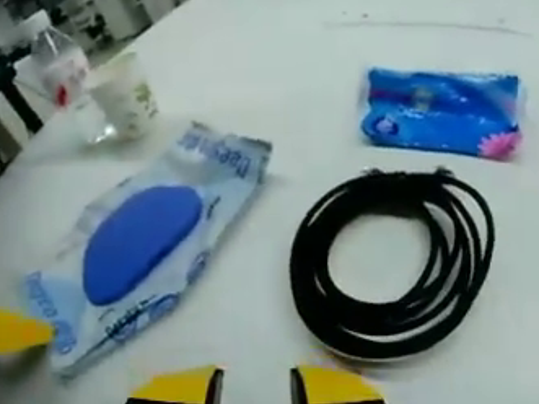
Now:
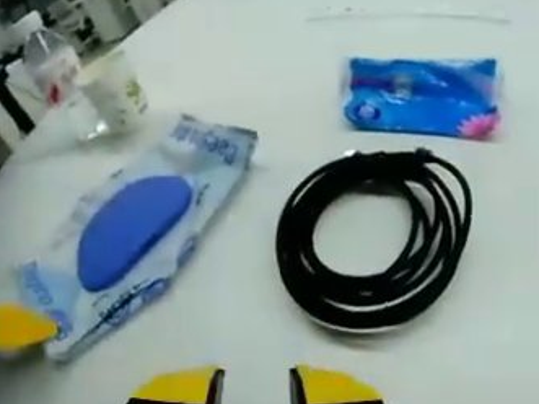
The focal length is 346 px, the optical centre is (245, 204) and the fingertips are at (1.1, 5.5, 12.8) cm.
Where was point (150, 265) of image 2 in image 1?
[159, 280]
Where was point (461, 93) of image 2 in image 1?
[481, 110]
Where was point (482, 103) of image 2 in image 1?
[503, 121]
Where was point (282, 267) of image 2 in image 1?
[295, 290]
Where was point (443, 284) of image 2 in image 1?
[461, 315]
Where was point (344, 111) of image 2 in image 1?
[361, 125]
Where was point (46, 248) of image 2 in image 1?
[50, 258]
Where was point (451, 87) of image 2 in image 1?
[472, 103]
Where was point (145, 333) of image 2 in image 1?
[152, 348]
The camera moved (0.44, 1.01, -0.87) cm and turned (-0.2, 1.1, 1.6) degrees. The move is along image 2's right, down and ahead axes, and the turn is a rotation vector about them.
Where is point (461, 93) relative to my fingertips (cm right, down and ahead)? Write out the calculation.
In image 1: (481, 110)
Lens distortion: too large to triangulate
Depth by eye ≈ 23.1 cm
Right of the camera ≈ 17.5 cm
Down from the camera ≈ -9.0 cm
Offset = (right, down, depth) - fingertips = (17.5, -9.0, 23.1) - (1.1, 5.5, 12.8) = (16.4, -14.5, 10.3) cm
If I closed now, would that point be between the fingertips? no
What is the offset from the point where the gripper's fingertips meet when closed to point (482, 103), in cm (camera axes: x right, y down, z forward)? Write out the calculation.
In image 1: (503, 121)
Lens distortion: too large to triangulate
Depth by eye ≈ 22.0 cm
Right of the camera ≈ 18.9 cm
Down from the camera ≈ -8.0 cm
Offset = (right, down, depth) - fingertips = (18.9, -8.0, 22.0) - (1.1, 5.5, 12.8) = (17.8, -13.5, 9.2) cm
If I closed now, would that point be between the fingertips? no
